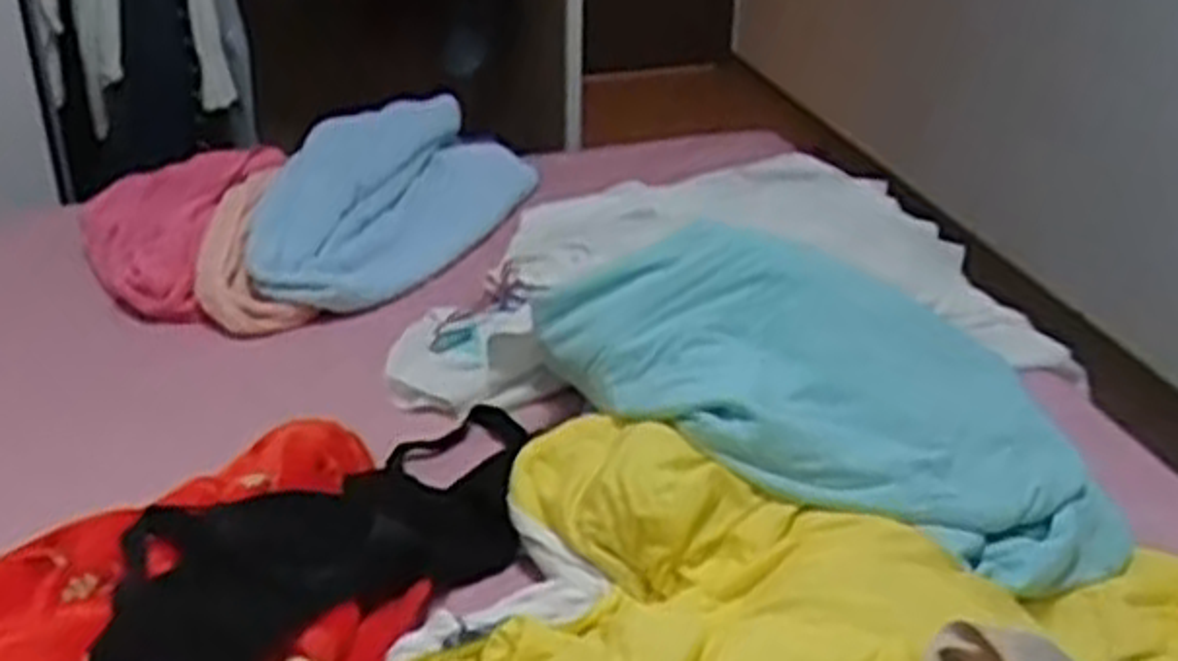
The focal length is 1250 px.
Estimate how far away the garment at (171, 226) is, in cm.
158.3
